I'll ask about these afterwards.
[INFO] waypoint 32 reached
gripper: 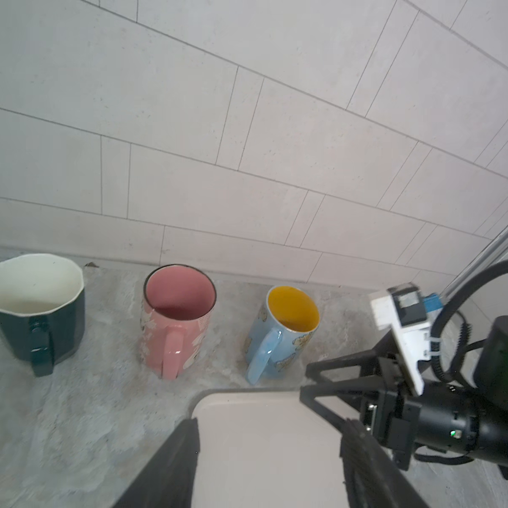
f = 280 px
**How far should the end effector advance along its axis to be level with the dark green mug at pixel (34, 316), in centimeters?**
~16.5 centimetres

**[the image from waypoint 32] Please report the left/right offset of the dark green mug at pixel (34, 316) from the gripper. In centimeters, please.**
left by 22.1 centimetres

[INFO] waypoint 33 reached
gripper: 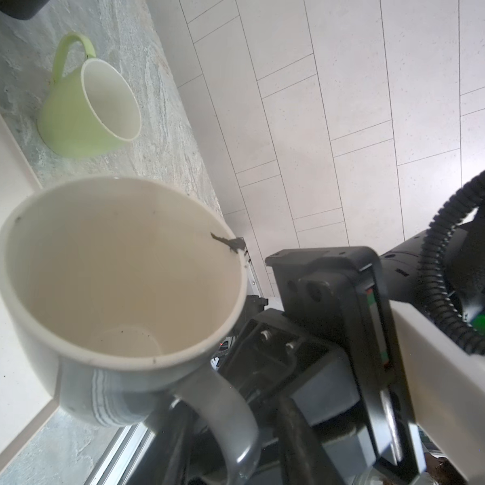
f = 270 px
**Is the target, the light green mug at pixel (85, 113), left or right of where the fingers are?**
left

